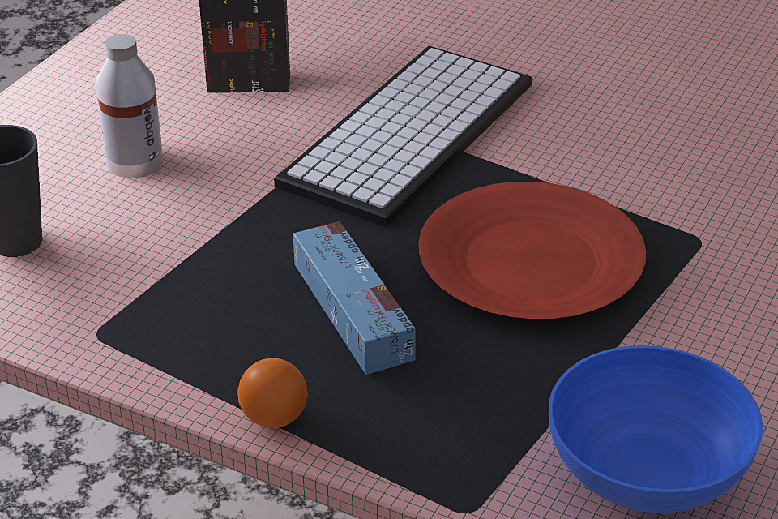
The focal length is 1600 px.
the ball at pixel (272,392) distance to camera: 128 centimetres.
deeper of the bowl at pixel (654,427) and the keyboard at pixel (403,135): The keyboard.
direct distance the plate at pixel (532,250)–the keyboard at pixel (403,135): 21 centimetres.
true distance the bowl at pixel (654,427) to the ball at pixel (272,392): 31 centimetres.
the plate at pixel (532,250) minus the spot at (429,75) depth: -23 centimetres.
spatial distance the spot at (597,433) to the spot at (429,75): 56 centimetres.
